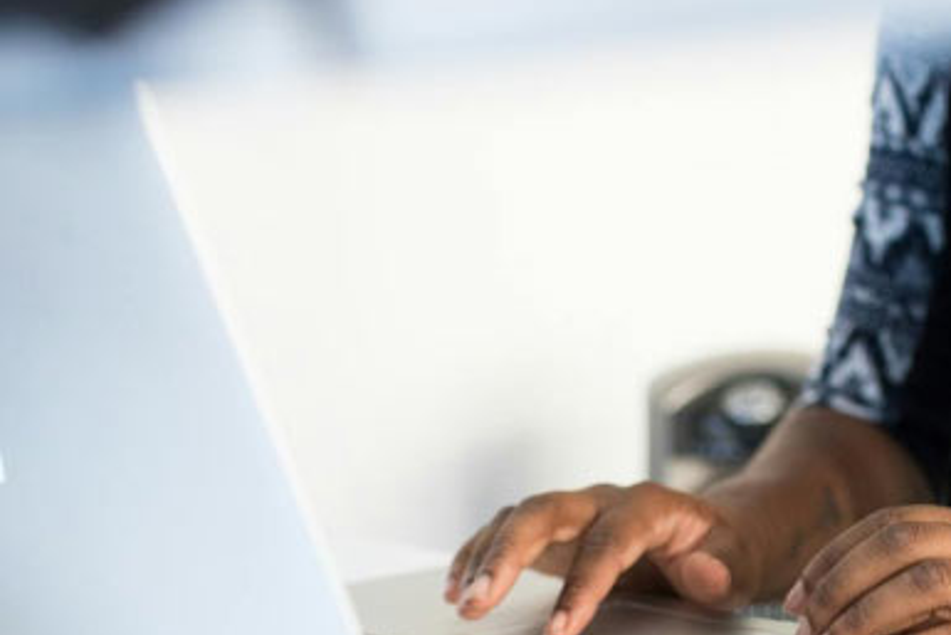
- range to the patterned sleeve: 4.1 feet
